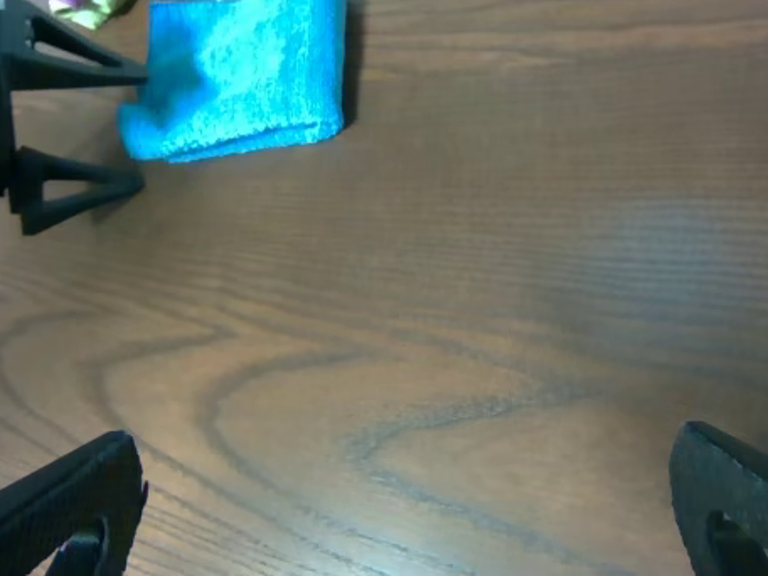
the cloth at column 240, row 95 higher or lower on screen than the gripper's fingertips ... higher
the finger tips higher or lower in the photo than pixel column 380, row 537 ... higher
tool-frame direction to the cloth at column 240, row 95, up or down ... up
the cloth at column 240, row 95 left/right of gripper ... left
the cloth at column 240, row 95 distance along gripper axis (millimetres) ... 285
